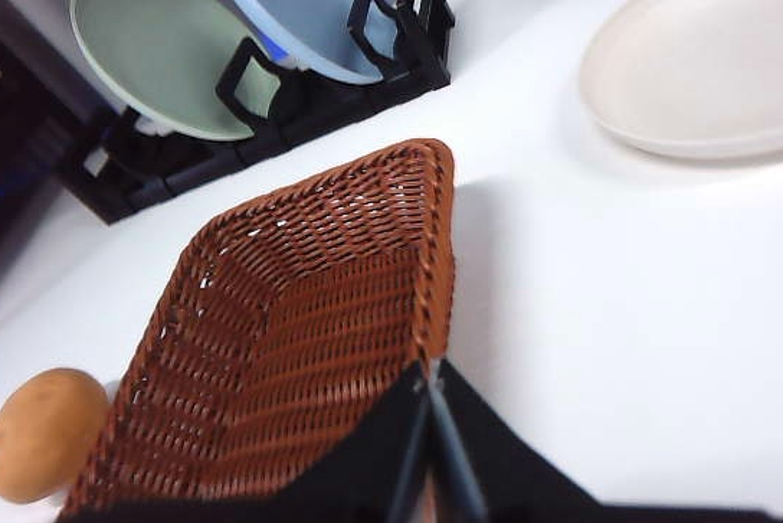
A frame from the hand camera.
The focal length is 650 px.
* **required vertical gripper shift to the potato, wrist frame:** Down 0.168 metres
* **jaw tip to the basket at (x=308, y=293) distance:** 0.312 metres
* **Cam view up-or-down from the tool axis for the white plate at (x=746, y=55):** Up
* **the potato lateral side vs the fingertips:** Left
* **fingertip advance needed to reach the potato:** 0.206 metres
